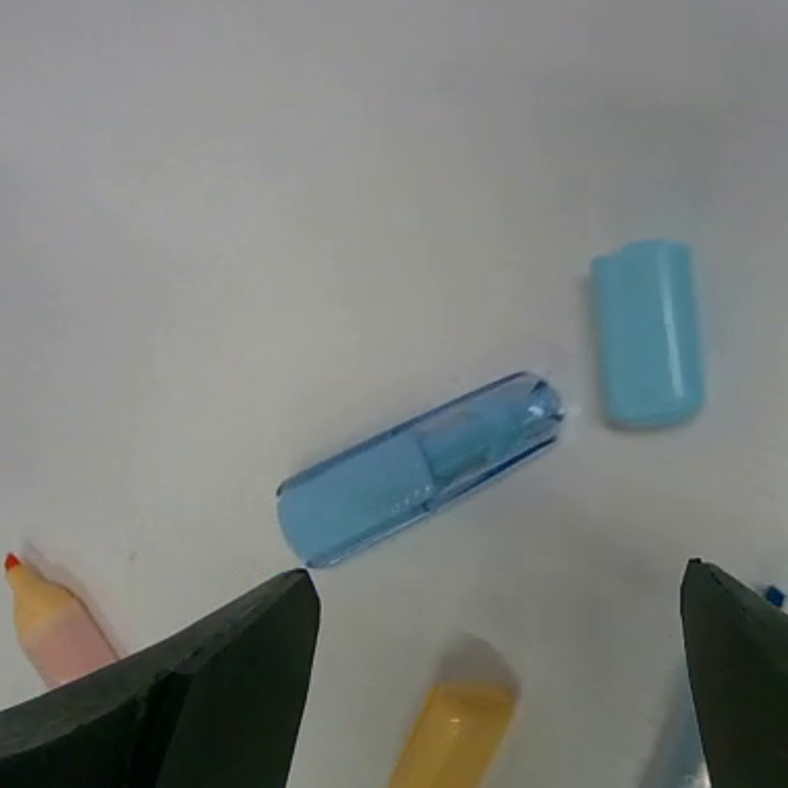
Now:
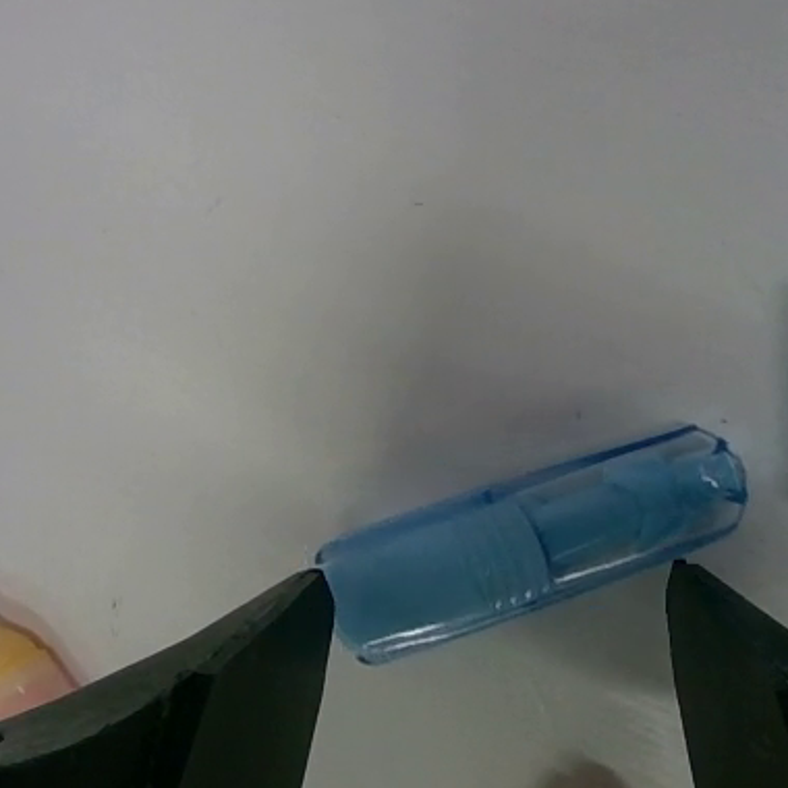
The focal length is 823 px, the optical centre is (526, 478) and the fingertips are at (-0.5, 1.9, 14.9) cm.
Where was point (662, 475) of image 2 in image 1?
[504, 406]
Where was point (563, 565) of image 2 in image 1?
[442, 477]
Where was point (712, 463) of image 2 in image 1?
[536, 395]
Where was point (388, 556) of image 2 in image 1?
[325, 484]
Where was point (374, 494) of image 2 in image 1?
[318, 442]
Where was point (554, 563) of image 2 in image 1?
[436, 476]
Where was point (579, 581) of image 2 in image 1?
[456, 490]
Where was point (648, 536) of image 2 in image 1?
[497, 450]
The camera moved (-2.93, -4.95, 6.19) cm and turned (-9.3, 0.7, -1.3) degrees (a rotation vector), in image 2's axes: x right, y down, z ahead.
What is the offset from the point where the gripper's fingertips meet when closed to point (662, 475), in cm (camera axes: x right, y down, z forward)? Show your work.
Same point in image 1: (504, 406)
Lens distortion: small
With the camera's turn undone = (504, 406) rotated by (9.3, -0.7, 1.3) degrees = (496, 268)
Disparity in y = 268 − 475 = -207 px
Pixels from centre = 268 − 478 = -210 px
Depth = (focal length × move down − pixels from centre × move ahead) ÷ disparity = (823 × (-4.95) − (-210) × 6.19) ÷ (-207) = (-4073.85 − (-1299.9)) ÷ (-207) = -2773.95 ÷ (-207) = 13.4 cm
Right of the camera = (x − centre x) × depth ÷ focal length = (662 − 526) × 13.4 ÷ 823 = 2.2 cm
Down from the camera = (y − centre y) × depth ÷ focal length = (475 − 478) × 13.4 ÷ 823 = 0.0 cm
From the fingertips = (right, down, depth) − fingertips = (2.2, 0.0, 13.4) − (-0.5, 1.9, 14.9) = (2.7, -1.9, -1.5) cm
Between the fingers? no
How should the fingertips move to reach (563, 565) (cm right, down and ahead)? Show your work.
Same point in image 1: (442, 477)
Lens distortion: small
With the camera's turn undone = (442, 477) rotated by (9.3, -0.7, 1.3) degrees = (432, 340)
Disparity in y = 340 − 565 = -225 px
Pixels from centre = 340 − 478 = -138 px
Depth = (focal length × move down − pixels from centre × move ahead) ÷ disparity = (823 × (-4.95) − (-138) × 6.19) ÷ (-225) = (-4073.85 − (-854.22)) ÷ (-225) = -3219.63 ÷ (-225) = 14.3 cm
Right of the camera = (x − centre x) × depth ÷ focal length = (563 − 526) × 14.3 ÷ 823 = 0.6 cm
Down from the camera = (y − centre y) × depth ÷ focal length = (565 − 478) × 14.3 ÷ 823 = 1.5 cm
From the fingertips = (right, down, depth) − fingertips = (0.6, 1.5, 14.3) − (-0.5, 1.9, 14.9) = (1.1, -0.4, -0.6) cm
Between the fingers? yes
